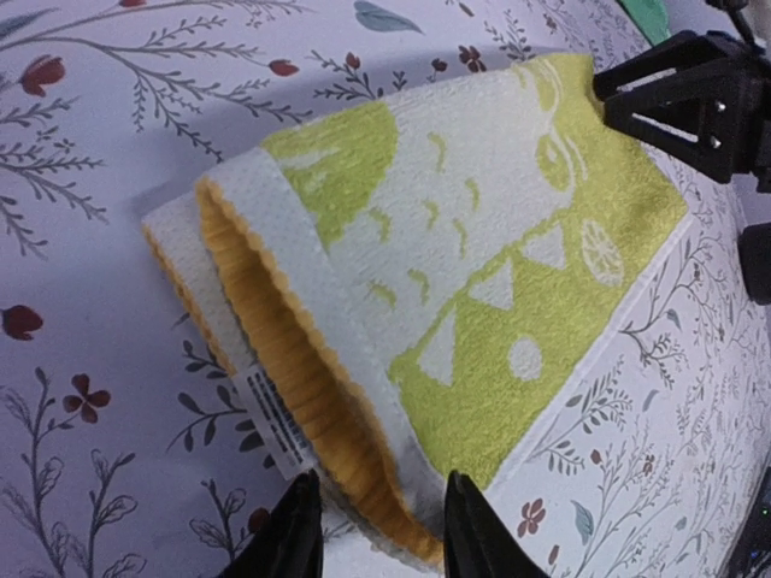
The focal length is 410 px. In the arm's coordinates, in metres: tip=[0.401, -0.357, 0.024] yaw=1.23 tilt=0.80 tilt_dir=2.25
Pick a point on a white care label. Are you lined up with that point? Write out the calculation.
White care label: pixel (284, 440)
Where the gripper would land, going straight down: (383, 491)
Error right in the picture ≈ -0.023 m
Error up in the picture ≈ 0.013 m
Picture right, in the arm's axes = (cos(yaw), sin(yaw)) = (cos(1.23), sin(1.23)) = (0.334, 0.942)
Picture up, in the arm's axes = (-sin(yaw), cos(yaw)) = (-0.942, 0.334)
Move = error right × picture right + error up × picture up = -0.023 × (0.334, 0.942) + 0.013 × (-0.942, 0.334) = (-0.020, -0.017) m
Target = tip + move = (0.401, -0.357) + (-0.020, -0.017) = (0.381, -0.374) m
Distance to move = √((-0.020)² + (-0.017)²) = 0.026 m
Lined up (within 0.02 m)? 0.026 ≥ 0.02, so no
